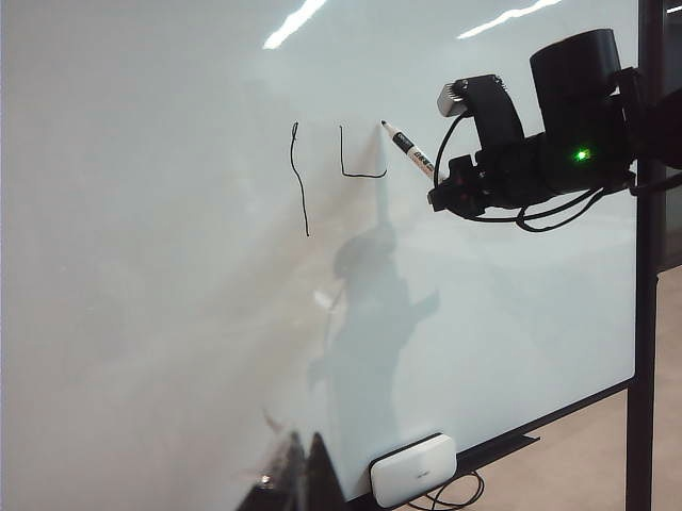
### What's the extra depth of the spot at (528, 380) beyond the spot at (433, 286)? A rough figure will do.
around 4 inches

### Is the spot at (248, 26) out past 8 inches from the camera?
yes

### i need the depth for the spot at (279, 278)
A rough figure will do.
around 22 inches

### i need the depth for the spot at (590, 166)
A rough figure will do.
around 15 inches

